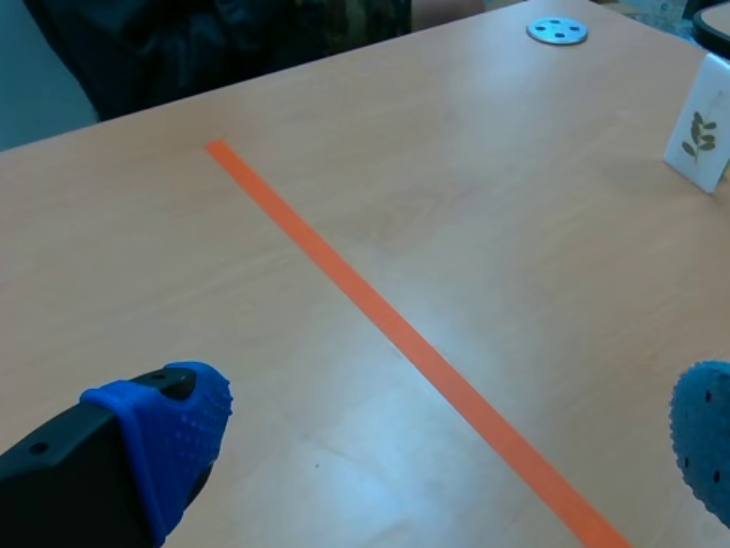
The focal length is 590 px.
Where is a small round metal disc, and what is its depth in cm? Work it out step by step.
Position in the image: (556, 32)
Edges: (527, 31), (588, 31)
Apparent size = 588 - 527 = 61 px
True size ≈ 6.9 cm
Depth = focal length * true size / apparent size = 590 * 6.9 / 61 = 66.7 cm
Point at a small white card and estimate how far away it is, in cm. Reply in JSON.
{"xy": [708, 123], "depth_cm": 48.9}
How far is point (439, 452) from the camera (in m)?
0.338
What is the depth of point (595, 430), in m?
0.350
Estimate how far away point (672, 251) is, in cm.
44.7
